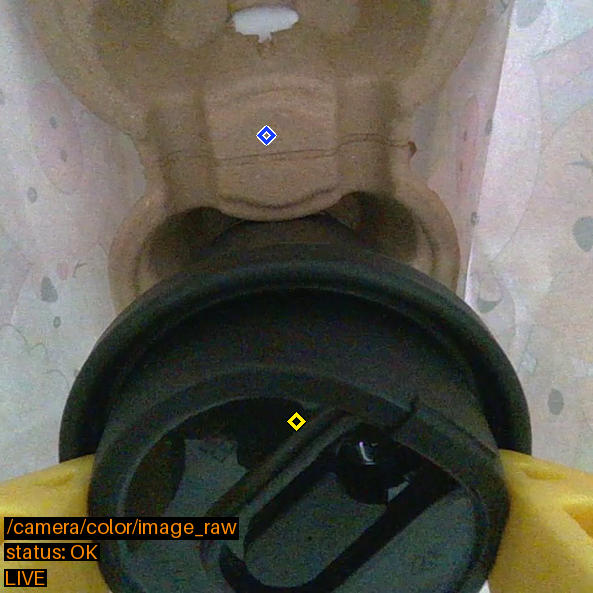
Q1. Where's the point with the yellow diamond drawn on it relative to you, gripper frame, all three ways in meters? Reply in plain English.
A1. 0.000 meters left, 0.023 meters up and 0.011 meters back, relative to the hand.

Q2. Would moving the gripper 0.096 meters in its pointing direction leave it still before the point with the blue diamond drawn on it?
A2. No

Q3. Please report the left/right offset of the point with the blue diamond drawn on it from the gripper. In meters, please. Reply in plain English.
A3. It's 0.008 meters left.

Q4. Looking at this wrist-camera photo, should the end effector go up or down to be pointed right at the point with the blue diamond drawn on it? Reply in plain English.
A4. Camera frame says up.

